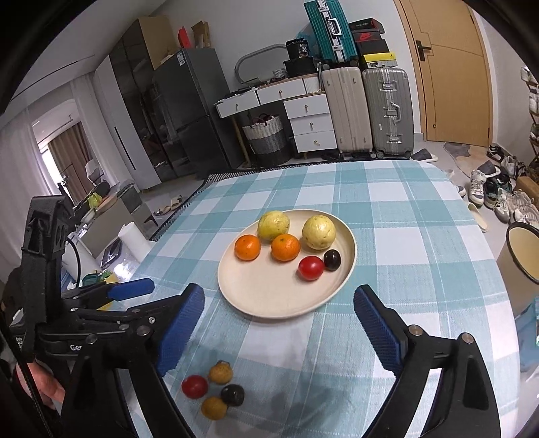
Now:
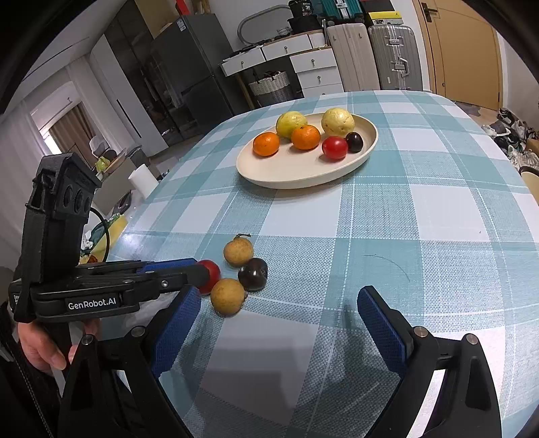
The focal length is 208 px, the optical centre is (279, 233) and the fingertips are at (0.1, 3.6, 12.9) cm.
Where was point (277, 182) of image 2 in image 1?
[252, 310]
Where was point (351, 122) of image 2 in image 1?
[331, 235]
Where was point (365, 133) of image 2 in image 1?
[344, 243]
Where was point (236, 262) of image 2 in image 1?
[219, 382]
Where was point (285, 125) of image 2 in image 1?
[267, 230]
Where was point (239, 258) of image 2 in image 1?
[221, 380]
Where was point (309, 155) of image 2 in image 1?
[287, 267]
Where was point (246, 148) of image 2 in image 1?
[229, 250]
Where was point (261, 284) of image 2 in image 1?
[239, 404]
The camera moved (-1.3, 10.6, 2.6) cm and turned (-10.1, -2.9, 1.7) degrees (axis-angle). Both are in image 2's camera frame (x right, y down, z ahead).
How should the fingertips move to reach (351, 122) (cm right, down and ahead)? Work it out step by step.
Match in image 1: (331, 235)
Lens distortion: too large to triangulate
Depth by eye ≈ 24.6 cm
Right of the camera ≈ 10.0 cm
Down from the camera ≈ -15.4 cm
Offset = (right, down, depth) - fingertips = (10.0, -15.4, 24.6) - (0.1, 3.6, 12.9) = (9.9, -19.0, 11.7) cm
Between the fingers? no
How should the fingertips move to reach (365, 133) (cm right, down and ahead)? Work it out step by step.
Match in image 1: (344, 243)
Lens distortion: too large to triangulate
Depth by eye ≈ 25.5 cm
Right of the camera ≈ 12.3 cm
Down from the camera ≈ -14.4 cm
Offset = (right, down, depth) - fingertips = (12.3, -14.4, 25.5) - (0.1, 3.6, 12.9) = (12.2, -18.0, 12.6) cm
Between the fingers? no
